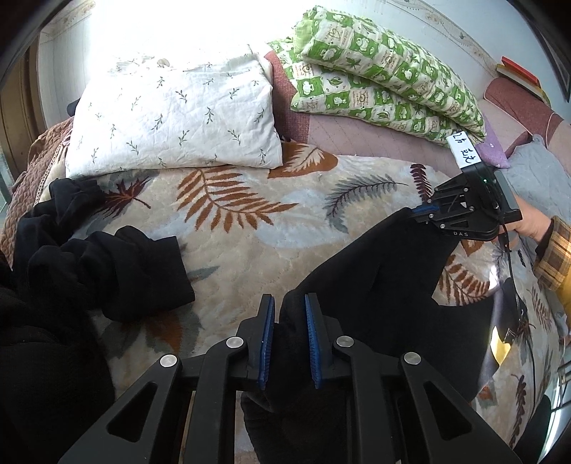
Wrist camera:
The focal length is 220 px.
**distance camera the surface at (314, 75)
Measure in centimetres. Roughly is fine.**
It's roughly 32 cm from the lens.

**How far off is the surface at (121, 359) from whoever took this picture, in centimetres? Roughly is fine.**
14 cm.

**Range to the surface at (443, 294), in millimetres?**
Estimated at 258 mm.

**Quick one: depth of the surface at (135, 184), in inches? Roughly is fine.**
I'd say 12 in.

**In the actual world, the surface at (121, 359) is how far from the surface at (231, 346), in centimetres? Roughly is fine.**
Close to 16 cm.

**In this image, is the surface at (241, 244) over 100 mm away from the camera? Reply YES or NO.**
YES

